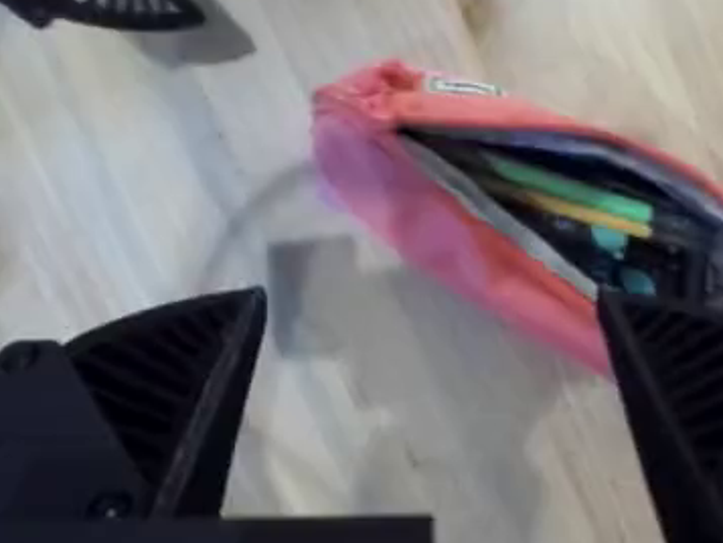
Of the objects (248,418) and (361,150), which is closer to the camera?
(361,150)

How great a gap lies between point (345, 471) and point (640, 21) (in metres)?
0.286

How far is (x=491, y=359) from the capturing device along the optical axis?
1.308 feet

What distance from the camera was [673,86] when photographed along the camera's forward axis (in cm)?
36.8

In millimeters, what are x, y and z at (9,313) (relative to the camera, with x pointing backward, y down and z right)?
(-413, 22, -187)

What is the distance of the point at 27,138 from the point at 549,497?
0.339 meters

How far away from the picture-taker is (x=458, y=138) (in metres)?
0.301

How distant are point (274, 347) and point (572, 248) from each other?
166mm

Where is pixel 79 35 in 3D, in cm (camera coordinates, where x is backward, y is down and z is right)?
(-38.5, -12.1, -14.3)

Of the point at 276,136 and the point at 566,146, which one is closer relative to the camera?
the point at 566,146

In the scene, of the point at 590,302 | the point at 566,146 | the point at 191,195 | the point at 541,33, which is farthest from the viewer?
the point at 191,195

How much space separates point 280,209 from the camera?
393mm

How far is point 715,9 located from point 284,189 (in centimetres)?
24.0

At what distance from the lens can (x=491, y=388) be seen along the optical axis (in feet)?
1.316

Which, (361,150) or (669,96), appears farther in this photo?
(669,96)

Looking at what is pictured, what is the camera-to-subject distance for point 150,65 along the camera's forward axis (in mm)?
385

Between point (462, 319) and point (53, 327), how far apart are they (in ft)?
0.720

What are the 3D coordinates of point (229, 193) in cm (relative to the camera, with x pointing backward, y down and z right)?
(-39.4, -4.1, -6.8)

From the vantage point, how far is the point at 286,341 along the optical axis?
0.405 metres

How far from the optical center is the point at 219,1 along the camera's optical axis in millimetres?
377

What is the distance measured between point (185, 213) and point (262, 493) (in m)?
0.159

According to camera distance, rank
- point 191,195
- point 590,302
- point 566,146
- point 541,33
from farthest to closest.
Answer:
point 191,195 → point 541,33 → point 590,302 → point 566,146

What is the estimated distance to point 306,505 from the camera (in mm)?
420
